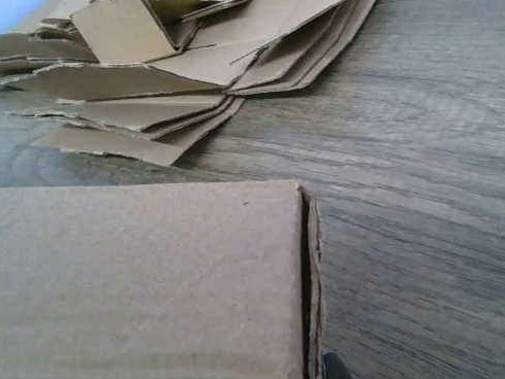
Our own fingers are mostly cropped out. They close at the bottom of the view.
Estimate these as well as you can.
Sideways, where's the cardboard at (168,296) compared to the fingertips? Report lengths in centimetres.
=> Left by 2.8 cm
